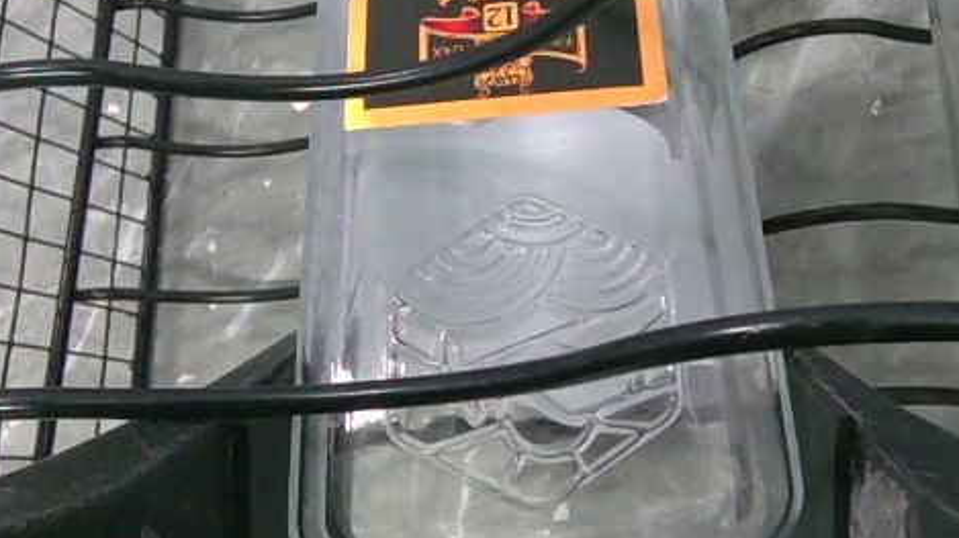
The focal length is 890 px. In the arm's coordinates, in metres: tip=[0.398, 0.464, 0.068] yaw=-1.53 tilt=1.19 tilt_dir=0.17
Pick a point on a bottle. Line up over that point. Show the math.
Bottle: pixel (542, 528)
Spot straight below the gripper: (564, 354)
Offset right in the picture ≈ 0.010 m (as if seen from straight overhead; perspective puts the point's pixel left of the landing spot)
Offset up in the picture ≈ -0.027 m
Picture right, in the arm's axes = (cos(yaw), sin(yaw)) = (cos(-1.53), sin(-1.53)) = (0.041, -0.999)
Picture up, in the arm's axes = (-sin(yaw), cos(yaw)) = (0.999, 0.041)
Move = offset right × picture right + offset up × picture up = 0.010 × (0.041, -0.999) + (-0.027) × (0.999, 0.041) = (-0.027, -0.011) m
New position = tip + move = (0.398, 0.464) + (-0.027, -0.011) = (0.371, 0.453) m
Distance to move = √((-0.027)² + (-0.011)²) = 0.029 m
Lined up to begin with (within 0.02 m)? 0.029 ≥ 0.02, so no
